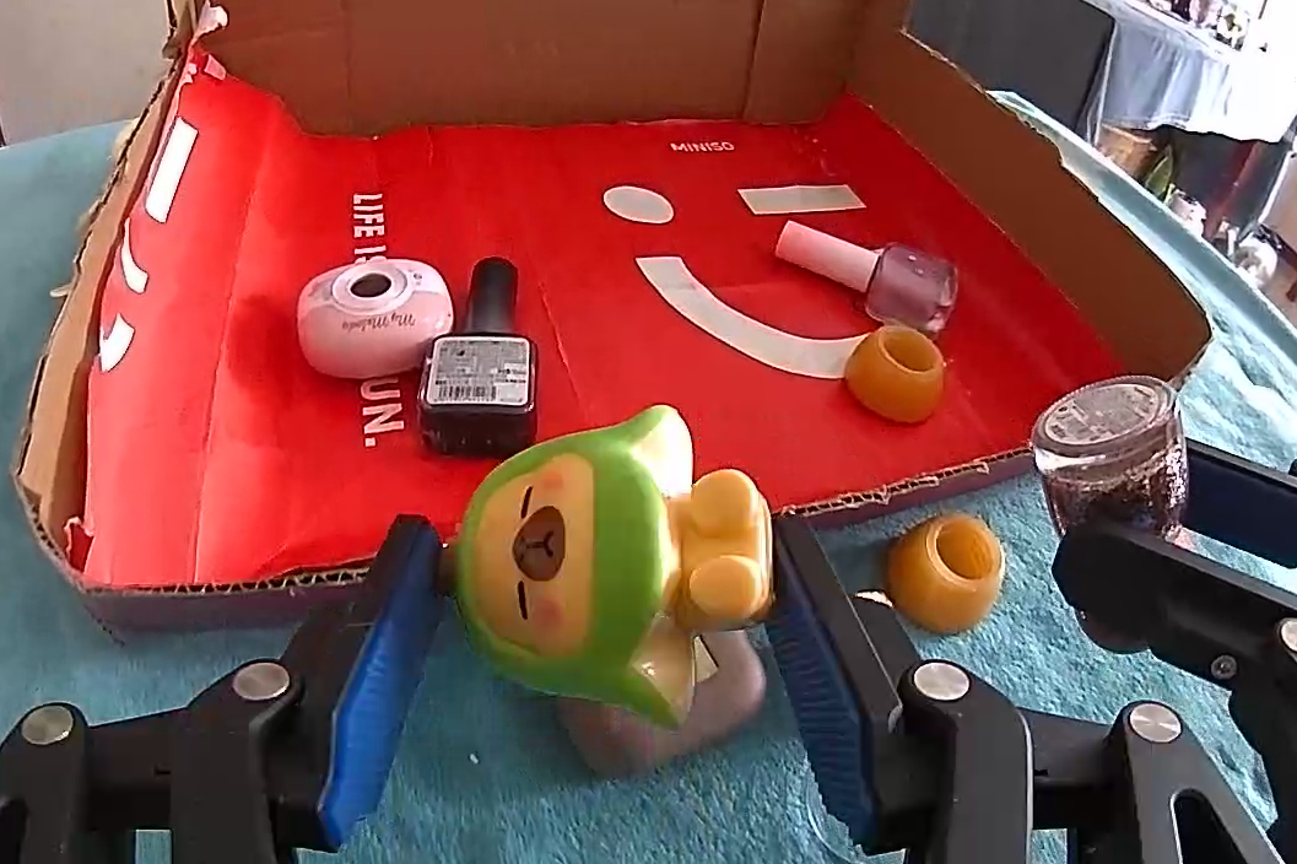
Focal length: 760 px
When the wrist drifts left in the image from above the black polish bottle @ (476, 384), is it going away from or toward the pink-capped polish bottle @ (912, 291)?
away from
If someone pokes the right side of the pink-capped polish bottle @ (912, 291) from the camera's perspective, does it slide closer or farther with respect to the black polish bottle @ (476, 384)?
closer
